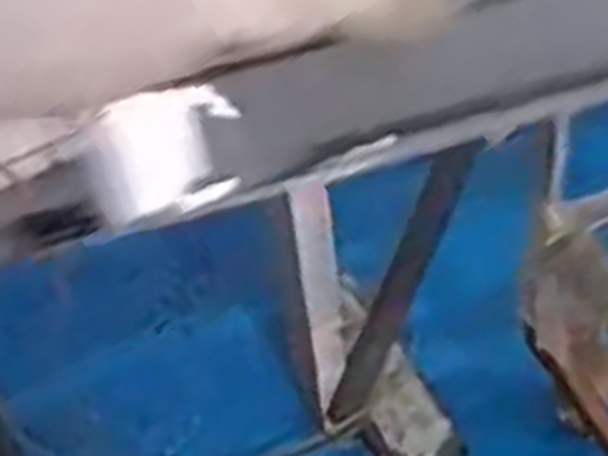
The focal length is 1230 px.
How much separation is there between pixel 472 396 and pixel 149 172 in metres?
0.569

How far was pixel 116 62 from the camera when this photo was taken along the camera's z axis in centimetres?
23.1

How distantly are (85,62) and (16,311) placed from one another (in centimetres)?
154.5

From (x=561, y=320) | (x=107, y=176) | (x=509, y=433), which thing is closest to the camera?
(x=561, y=320)

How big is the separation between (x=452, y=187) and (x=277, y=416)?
39.5 cm

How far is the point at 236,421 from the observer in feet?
5.436

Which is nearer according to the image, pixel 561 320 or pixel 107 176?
pixel 561 320

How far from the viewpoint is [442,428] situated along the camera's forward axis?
1606 millimetres

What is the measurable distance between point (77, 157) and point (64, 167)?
24mm

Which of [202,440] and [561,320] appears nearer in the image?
[561,320]

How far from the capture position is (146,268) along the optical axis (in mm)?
1733

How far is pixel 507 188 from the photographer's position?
1523 millimetres

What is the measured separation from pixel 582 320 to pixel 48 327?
761 millimetres

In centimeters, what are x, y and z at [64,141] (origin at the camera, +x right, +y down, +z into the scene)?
(-35.0, -12.9, 181.0)

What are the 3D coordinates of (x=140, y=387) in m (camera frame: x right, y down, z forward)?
(-0.221, 0.215, 1.698)

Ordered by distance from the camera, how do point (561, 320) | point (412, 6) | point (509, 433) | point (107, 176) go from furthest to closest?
point (107, 176) > point (509, 433) > point (561, 320) > point (412, 6)

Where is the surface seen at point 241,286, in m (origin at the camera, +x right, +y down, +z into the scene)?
(-0.086, 0.080, 1.723)

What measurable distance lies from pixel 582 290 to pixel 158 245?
0.649 meters

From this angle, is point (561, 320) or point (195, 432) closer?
point (561, 320)

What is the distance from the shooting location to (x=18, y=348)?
1.718m

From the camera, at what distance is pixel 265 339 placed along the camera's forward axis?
5.558 ft

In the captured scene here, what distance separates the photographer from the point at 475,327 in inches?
63.09

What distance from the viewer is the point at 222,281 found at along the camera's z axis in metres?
1.729
